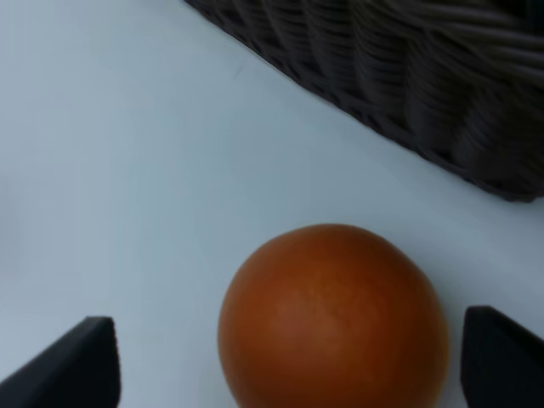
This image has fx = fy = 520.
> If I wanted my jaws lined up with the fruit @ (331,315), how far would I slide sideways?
1.2 cm to the right
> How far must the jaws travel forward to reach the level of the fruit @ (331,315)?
0.9 cm
